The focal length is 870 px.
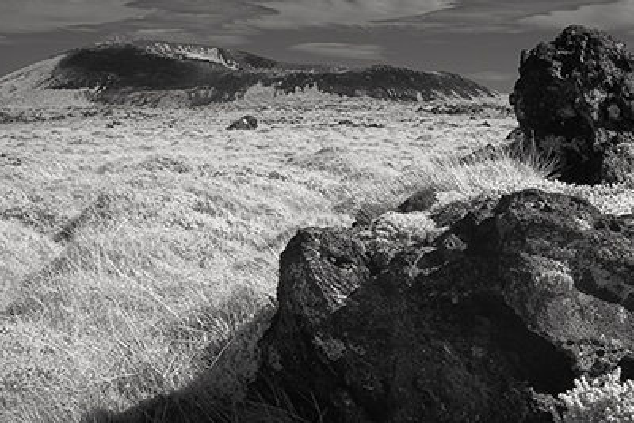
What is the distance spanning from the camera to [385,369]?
12.6ft

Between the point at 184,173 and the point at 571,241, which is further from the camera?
the point at 184,173

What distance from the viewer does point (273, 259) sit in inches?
344

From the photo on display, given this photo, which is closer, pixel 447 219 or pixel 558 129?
pixel 447 219

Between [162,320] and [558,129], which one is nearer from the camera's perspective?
[162,320]

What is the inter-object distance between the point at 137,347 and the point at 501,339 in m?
2.91

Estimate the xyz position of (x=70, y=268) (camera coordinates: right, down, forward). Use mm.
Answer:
(-2381, 575, 8987)

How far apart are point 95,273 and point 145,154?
19177 millimetres

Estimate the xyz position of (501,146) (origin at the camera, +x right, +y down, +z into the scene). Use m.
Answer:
(2.35, -0.83, 10.97)

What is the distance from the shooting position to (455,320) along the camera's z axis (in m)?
3.71

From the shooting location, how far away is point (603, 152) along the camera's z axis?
9.04 meters

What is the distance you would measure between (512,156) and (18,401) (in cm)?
677

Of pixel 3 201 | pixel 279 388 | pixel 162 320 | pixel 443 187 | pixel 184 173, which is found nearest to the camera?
pixel 279 388

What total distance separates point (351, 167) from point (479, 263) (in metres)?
17.1

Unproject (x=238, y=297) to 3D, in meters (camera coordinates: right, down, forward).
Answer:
(-0.53, 0.60, 6.21)

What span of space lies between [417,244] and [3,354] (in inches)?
119

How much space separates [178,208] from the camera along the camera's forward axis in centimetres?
1223

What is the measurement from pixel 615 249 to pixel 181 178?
13.7 meters

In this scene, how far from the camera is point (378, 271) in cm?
446

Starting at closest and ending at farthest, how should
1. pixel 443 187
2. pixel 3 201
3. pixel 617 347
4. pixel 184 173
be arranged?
pixel 617 347
pixel 443 187
pixel 3 201
pixel 184 173

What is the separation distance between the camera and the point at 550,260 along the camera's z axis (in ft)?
11.6

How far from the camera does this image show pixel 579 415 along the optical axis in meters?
3.13

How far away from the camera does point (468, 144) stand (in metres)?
30.6
